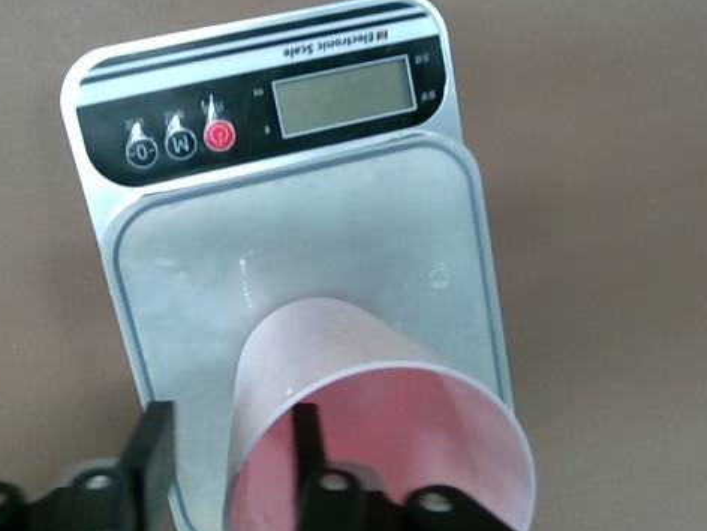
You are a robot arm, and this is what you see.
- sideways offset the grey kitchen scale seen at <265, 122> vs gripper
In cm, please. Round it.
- Right: 1cm.
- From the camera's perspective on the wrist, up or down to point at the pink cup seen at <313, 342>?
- Up.
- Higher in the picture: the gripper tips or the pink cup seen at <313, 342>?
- The pink cup seen at <313, 342>.
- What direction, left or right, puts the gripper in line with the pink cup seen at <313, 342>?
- Right.
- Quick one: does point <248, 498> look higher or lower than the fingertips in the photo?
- Lower.
